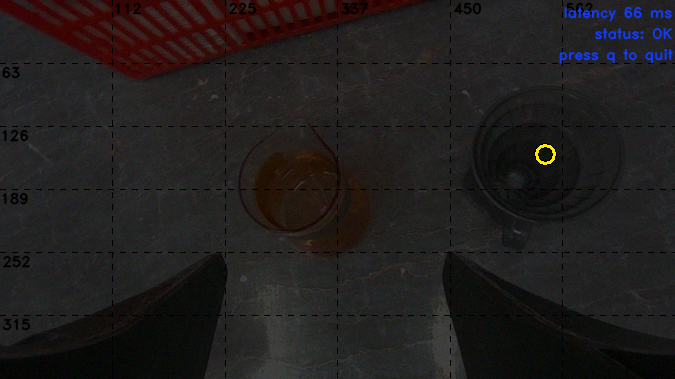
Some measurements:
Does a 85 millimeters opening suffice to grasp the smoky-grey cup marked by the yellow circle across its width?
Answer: no
